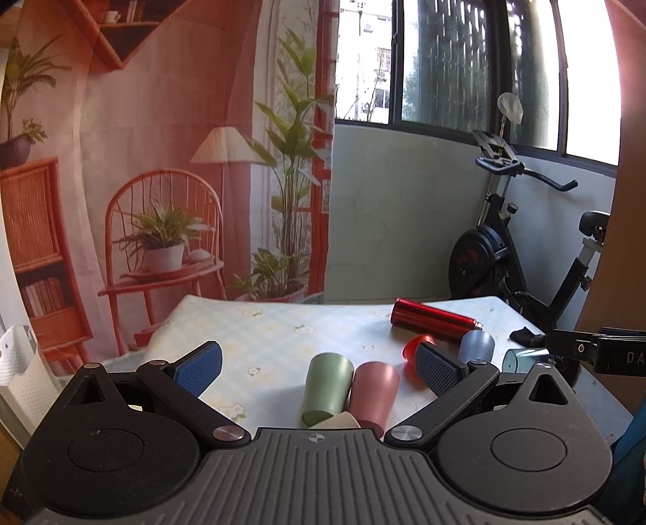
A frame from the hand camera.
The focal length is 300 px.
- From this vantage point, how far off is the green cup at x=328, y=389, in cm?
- 38.3 cm
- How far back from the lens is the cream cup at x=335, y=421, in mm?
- 329 mm
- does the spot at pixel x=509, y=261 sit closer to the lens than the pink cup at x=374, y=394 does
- no
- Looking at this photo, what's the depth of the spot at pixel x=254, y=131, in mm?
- 912 mm
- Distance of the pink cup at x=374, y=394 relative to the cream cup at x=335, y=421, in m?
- 0.071 m
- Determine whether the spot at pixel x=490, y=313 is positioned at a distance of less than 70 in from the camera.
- yes
